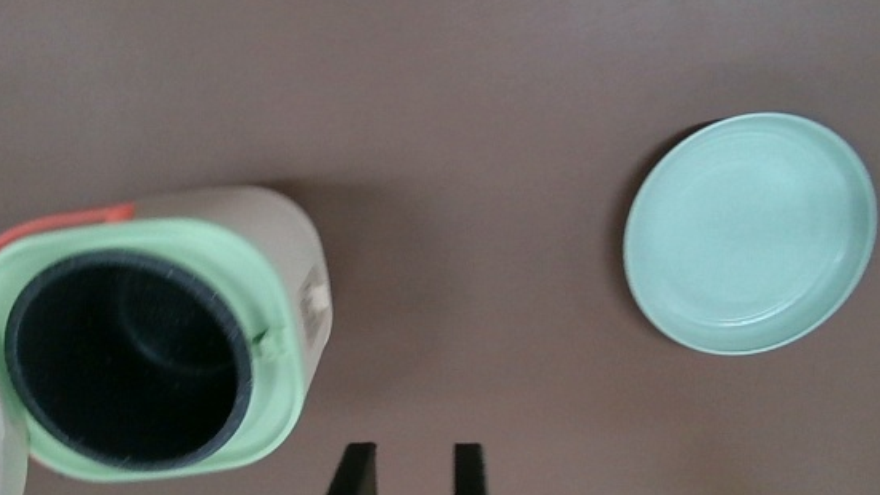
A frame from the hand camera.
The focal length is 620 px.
Q1. if the hand moves 0.6 m straight ahead, does it still fall short of the plate seen at (749, 232)
1: Yes
2: No
A1. 2

Q2. vertical offset of the plate seen at (749, 232) from the tool axis in the end effector's frame?
1: up by 0.023 m
2: down by 0.023 m
A2. 1

Q3. Side offset from my fingertips to the plate seen at (749, 232)?
1: left by 0.248 m
2: right by 0.248 m
A3. 2

